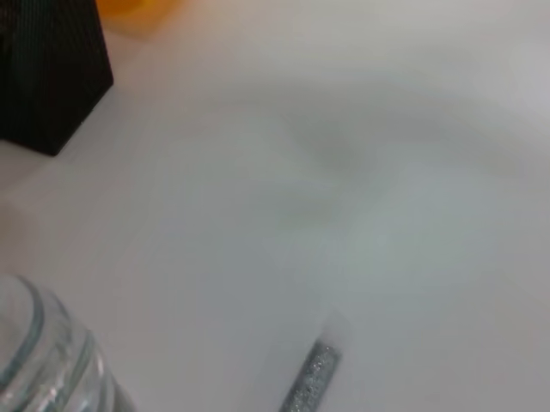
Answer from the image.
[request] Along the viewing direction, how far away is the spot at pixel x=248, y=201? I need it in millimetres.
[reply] The camera is 304 millimeters from the spot at pixel x=248, y=201.
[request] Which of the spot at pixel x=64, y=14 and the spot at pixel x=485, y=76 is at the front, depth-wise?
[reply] The spot at pixel x=64, y=14, I think.
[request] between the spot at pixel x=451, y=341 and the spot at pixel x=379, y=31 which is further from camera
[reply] Looks like the spot at pixel x=379, y=31.
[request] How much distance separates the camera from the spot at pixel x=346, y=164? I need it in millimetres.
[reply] The camera is 326 millimeters from the spot at pixel x=346, y=164.
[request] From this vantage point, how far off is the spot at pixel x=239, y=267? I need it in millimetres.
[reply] It's roughly 280 millimeters from the lens.
